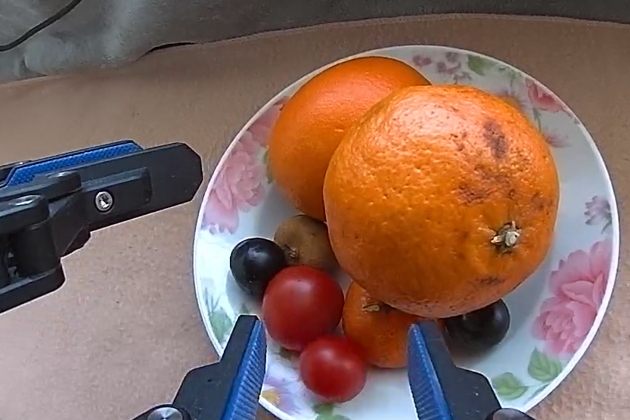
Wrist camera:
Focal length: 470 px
Edge to edge, how wide is the dark fruit located at [255, 259]? 2.0 centimeters
If you measured straight from the rough orange located at [373, 324] to the dark fruit located at [255, 259] with a ruler, what would you get? 5.5 centimeters
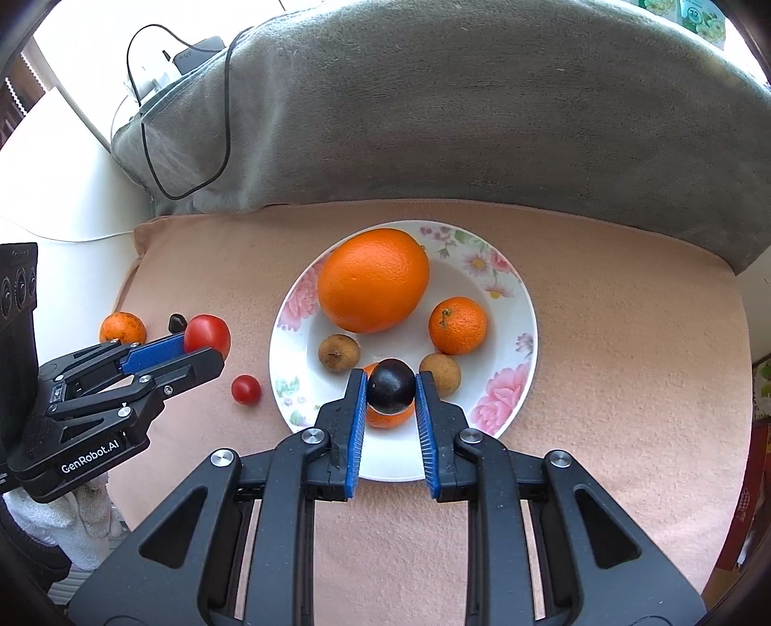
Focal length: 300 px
If you measured straight from the orange located at [373, 281] to the small red fruit located at [247, 392] with a ruler, what would you get? 13.8 centimeters
